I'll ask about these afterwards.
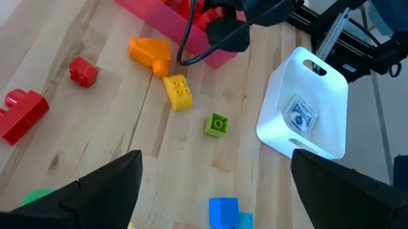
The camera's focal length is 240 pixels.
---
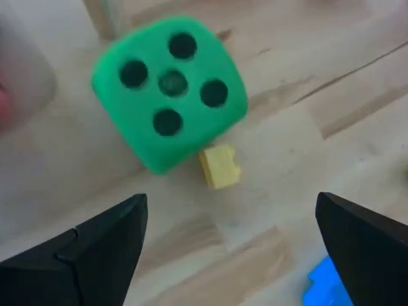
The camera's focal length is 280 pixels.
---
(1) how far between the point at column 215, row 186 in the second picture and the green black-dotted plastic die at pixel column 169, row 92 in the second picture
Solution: 8.2 cm.
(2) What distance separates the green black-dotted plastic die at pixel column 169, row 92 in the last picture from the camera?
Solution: 15.9 cm.
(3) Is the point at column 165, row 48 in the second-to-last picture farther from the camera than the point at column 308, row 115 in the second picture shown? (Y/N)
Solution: Y.
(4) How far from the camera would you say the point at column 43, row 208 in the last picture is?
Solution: 21.9 cm.
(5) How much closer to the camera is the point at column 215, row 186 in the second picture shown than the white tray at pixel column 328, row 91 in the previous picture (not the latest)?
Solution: 31.1 cm.
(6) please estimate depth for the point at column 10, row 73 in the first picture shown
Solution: 31.5 cm.
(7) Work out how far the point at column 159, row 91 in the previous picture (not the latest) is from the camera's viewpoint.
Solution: 40.1 cm.
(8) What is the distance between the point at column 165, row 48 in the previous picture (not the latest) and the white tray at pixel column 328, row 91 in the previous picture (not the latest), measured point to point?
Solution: 35.0 cm.
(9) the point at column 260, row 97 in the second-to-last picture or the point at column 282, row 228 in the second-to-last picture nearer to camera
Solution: The point at column 282, row 228 in the second-to-last picture.
